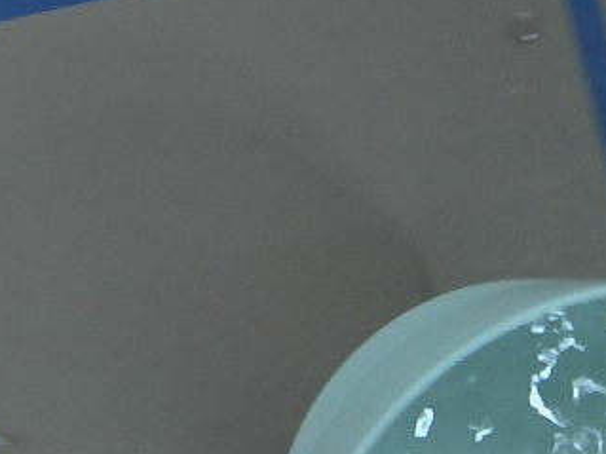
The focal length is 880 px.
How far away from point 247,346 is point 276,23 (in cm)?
9.0

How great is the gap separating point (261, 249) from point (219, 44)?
0.191 feet

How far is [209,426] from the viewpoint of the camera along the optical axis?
0.25m

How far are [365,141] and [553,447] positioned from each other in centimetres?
9.0

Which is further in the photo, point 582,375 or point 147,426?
point 147,426

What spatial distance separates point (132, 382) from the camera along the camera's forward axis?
0.25 metres

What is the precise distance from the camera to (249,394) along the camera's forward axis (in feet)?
0.83

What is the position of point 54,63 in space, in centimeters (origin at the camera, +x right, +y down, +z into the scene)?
(-6.7, -4.4, 23.1)

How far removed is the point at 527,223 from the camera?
25.8 centimetres

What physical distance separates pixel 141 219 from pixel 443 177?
0.280 feet

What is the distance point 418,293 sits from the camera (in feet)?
0.84

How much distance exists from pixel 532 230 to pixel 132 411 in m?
0.12

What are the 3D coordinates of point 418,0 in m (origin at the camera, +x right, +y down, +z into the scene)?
(0.032, -0.063, 0.243)

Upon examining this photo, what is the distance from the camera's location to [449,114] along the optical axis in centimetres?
25.0

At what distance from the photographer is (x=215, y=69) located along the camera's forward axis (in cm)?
23.8

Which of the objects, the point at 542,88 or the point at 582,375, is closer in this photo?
the point at 582,375

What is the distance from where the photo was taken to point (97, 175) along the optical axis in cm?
23.8

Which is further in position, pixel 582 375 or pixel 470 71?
pixel 470 71

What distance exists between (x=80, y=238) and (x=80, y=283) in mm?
13

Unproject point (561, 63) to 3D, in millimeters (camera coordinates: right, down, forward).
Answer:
(72, -46, 252)

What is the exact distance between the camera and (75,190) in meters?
0.24
